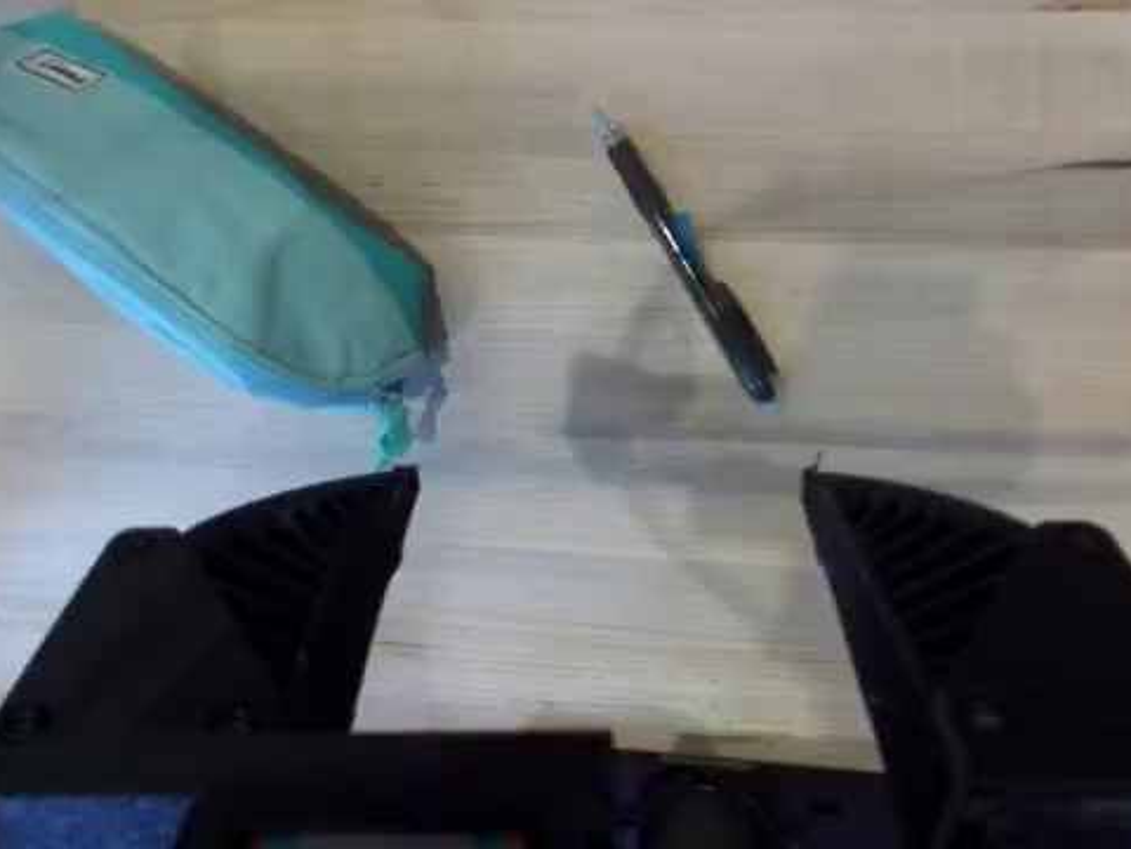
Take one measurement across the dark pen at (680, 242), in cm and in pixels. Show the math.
Real span ≈ 14.2 cm
Edges: (607, 117), (773, 399)
Span in the image = √((773 − 607)² + (399 − 117)²) = 327 px
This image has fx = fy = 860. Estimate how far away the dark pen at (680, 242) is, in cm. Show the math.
Distance = focal length × real span / span in the image = 860 × 14.2 / 327 = 37.3 cm
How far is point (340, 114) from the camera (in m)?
0.386
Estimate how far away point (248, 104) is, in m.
0.391
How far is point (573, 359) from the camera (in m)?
0.392
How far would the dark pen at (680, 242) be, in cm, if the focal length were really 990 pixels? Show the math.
Distance = focal length × real span / span in the image = 990 × 14.2 / 327 = 43.0 cm
